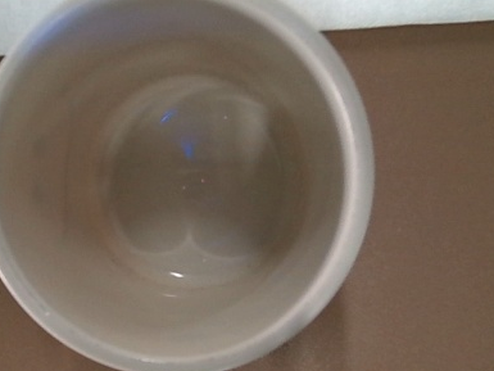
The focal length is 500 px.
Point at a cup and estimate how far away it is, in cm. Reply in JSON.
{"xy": [171, 155], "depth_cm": 19.7}
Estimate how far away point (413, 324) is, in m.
0.199
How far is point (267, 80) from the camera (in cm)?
17.0
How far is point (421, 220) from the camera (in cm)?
19.5
